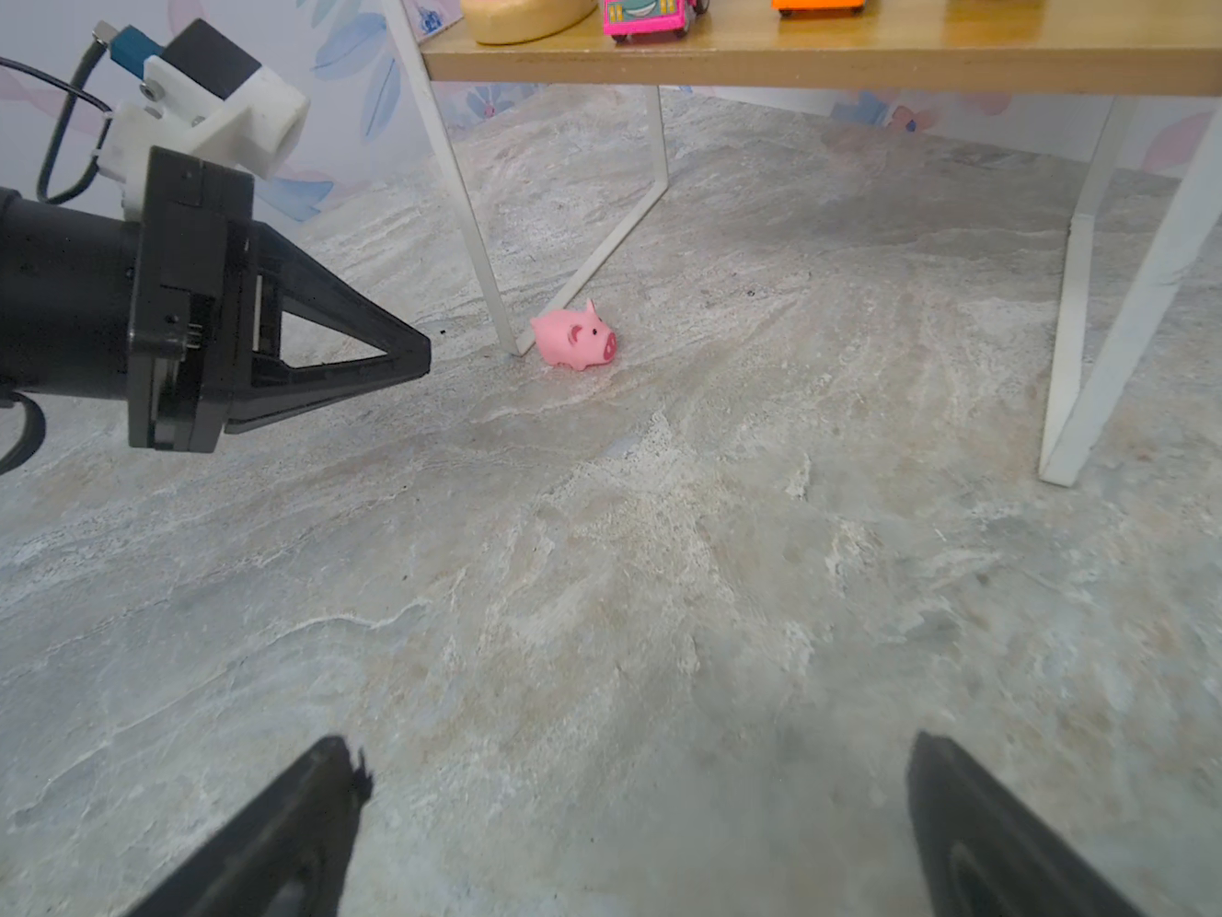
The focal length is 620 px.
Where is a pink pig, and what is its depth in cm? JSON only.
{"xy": [573, 336], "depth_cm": 34.4}
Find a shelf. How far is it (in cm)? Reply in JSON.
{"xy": [831, 71], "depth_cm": 19.2}
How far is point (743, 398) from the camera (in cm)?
32.4
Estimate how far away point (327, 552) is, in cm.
30.2
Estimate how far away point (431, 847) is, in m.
0.209
